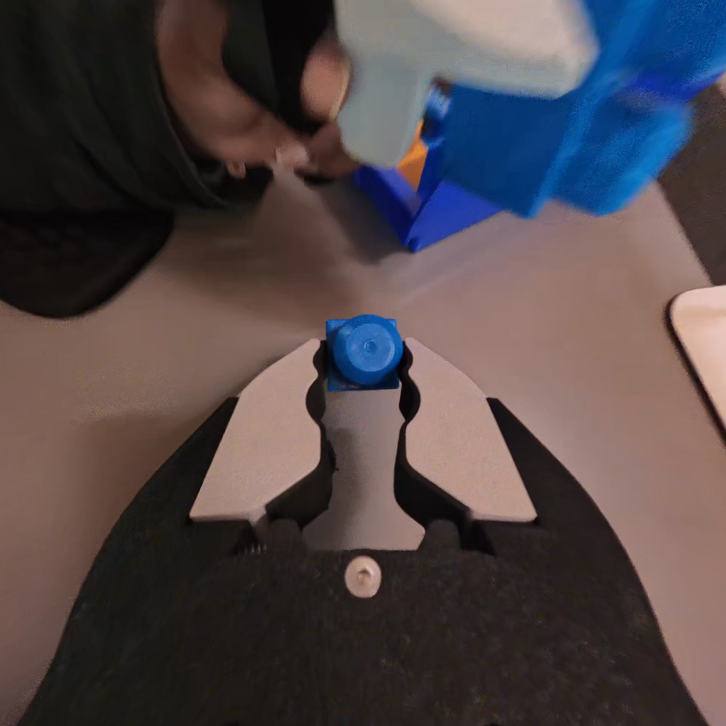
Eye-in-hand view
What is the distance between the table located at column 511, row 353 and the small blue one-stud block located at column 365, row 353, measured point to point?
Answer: ~14.6 cm.
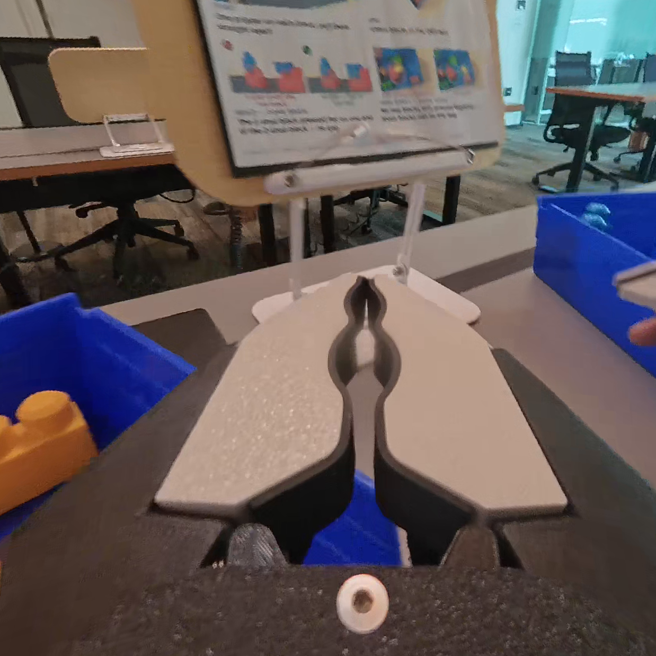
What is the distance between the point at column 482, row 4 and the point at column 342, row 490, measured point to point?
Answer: ~49.5 cm.
